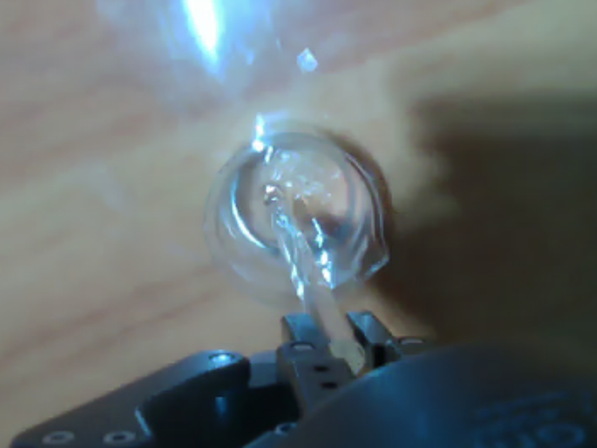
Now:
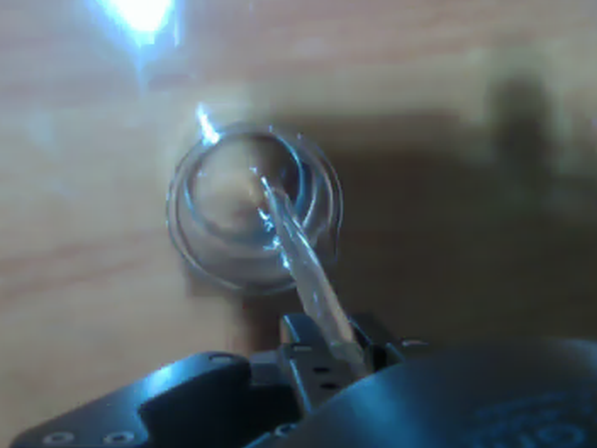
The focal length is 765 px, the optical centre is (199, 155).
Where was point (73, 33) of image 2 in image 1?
[108, 78]
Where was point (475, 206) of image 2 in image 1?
[547, 168]
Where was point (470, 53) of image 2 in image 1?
[507, 13]
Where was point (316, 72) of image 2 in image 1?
[350, 65]
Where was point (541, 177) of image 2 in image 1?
out of view
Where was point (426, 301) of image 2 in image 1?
[515, 274]
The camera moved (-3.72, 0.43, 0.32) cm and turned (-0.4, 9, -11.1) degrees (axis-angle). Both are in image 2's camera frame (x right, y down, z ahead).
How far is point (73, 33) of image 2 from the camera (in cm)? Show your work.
Same point in image 1: (108, 78)
Lens distortion: small
With the camera's turn undone = (108, 78) rotated by (0.4, -9, 11.1) degrees = (1, 42)
Parallax in x = 1 − 73 = -72 px
Pixels from centre = 1 − 199 = -198 px
Depth = (focal length × move right − pixels from centre × move ahead) ÷ parallax = (765 × (-3.72) − (-198) × 0.32) ÷ (-72) = (-2845.8 − (-63.36)) ÷ (-72) = -2782.44 ÷ (-72) = 38.6 cm
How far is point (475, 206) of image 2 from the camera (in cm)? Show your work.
Same point in image 1: (547, 168)
Lens distortion: small
With the camera's turn undone = (547, 168) rotated by (0.4, -9, 11.1) degrees = (403, 214)
Parallax in x = 403 − 475 = -72 px
Pixels from centre = 403 − 199 = 204 px
Depth = (focal length × move right − pixels from centre × move ahead) ÷ parallax = (765 × (-3.72) − 204 × 0.32) ÷ (-72) = (-2845.8 − 65.28) ÷ (-72) = -2911.08 ÷ (-72) = 40.4 cm
